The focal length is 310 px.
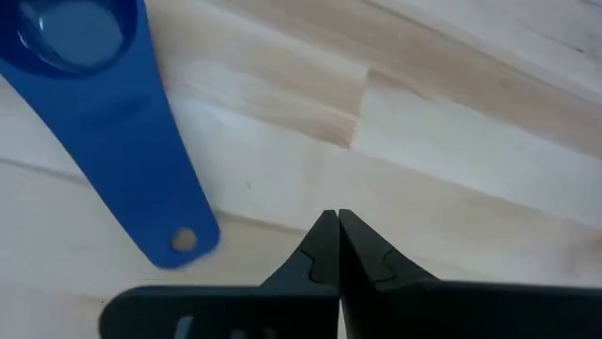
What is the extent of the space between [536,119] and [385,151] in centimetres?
10.7

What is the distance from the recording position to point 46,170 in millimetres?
117

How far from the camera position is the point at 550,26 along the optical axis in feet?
0.624

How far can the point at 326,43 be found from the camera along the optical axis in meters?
0.150

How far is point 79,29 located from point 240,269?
11.2cm

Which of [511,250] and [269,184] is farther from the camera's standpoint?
[511,250]

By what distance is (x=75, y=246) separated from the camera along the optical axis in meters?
0.119

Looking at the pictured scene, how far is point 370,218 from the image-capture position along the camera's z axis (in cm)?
15.3

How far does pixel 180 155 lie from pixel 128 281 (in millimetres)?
55

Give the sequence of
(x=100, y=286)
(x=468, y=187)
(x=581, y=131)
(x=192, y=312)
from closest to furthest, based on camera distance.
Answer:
(x=192, y=312), (x=100, y=286), (x=468, y=187), (x=581, y=131)

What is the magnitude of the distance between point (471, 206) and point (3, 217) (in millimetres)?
212

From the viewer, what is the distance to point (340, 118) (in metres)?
0.150

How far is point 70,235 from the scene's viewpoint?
11.9cm

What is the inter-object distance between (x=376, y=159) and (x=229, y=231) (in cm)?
7.9

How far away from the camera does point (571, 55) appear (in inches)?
7.64

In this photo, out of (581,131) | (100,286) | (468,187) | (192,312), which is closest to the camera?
(192,312)

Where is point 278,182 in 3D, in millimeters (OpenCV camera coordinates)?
(-10, 6, 141)

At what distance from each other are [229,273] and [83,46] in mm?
105

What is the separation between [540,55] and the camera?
18.8 centimetres

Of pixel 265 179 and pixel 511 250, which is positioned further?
pixel 511 250

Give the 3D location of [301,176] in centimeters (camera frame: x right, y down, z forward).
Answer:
(0.0, 0.3, 14.4)

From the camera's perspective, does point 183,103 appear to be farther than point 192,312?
Yes

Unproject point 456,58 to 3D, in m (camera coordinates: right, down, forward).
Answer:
(0.087, -0.062, 0.170)
